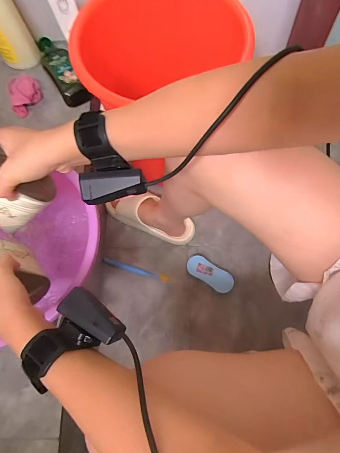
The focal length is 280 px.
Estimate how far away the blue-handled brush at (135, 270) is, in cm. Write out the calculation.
Edges: (103, 260), (168, 280)
Physical span across the view ~ 18.3 cm
Span in the image = sqrt((168 - 103)**2 + (280 - 260)**2) = 68 px
Distance from the camera = focal length * physical span / span in the image = 280 * 18.3 / 68 = 75.4 cm
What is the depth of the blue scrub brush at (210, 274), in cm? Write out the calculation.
Edges: (187, 260), (232, 288)
Physical span across the view ~ 13.8 cm
Span in the image = sqrt((232 - 187)**2 + (288 - 260)**2) = 53 px
Distance from the camera = focal length * physical span / span in the image = 280 * 13.8 / 53 = 72.9 cm
